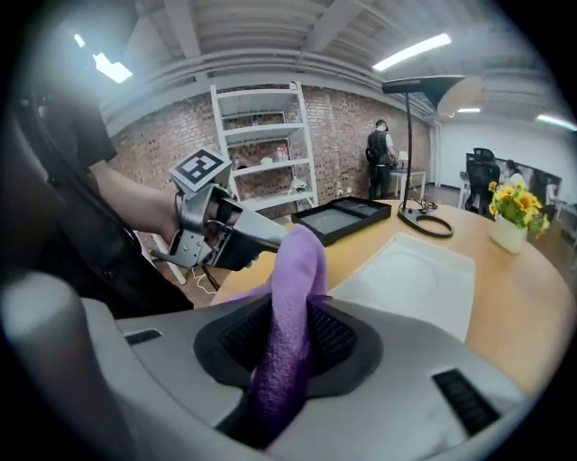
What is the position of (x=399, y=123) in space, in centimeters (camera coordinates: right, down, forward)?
(309.1, -292.9, 262.1)

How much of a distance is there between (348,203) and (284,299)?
22.36 inches

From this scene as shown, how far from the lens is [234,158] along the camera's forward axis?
1885mm

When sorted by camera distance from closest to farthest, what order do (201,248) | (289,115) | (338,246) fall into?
(201,248) < (338,246) < (289,115)

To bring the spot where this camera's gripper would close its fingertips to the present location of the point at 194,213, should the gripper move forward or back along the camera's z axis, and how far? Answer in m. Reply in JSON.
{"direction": "forward", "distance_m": 0.030}

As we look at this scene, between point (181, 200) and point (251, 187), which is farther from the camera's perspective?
point (251, 187)

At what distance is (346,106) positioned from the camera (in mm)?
2152

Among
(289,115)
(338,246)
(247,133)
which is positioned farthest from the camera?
(289,115)

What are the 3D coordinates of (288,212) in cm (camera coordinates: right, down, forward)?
(-2.6, -27.1, 243.2)

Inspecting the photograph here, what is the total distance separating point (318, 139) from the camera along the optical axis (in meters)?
2.240

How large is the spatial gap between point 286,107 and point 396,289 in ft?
8.312

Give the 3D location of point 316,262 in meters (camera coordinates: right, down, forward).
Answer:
(0.023, 0.029, 0.111)

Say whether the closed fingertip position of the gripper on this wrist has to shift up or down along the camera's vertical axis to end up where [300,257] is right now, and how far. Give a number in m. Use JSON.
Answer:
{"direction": "up", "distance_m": 0.029}

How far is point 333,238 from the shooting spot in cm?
34.7

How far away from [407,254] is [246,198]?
7.332 feet

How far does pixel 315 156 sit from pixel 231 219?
2.607 metres

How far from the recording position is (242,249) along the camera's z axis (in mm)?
205

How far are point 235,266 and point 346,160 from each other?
119.77 inches

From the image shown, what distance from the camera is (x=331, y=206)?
586 millimetres

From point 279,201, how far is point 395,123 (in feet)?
13.111

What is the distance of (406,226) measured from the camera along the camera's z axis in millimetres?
354

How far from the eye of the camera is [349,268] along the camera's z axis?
0.262m

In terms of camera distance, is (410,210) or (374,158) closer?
(410,210)

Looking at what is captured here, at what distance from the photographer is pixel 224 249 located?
198mm

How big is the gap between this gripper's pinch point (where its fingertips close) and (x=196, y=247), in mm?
117

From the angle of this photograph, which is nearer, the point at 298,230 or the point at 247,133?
the point at 298,230

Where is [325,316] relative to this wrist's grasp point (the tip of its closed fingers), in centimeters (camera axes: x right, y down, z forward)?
(2.9, 0.2, -3.1)
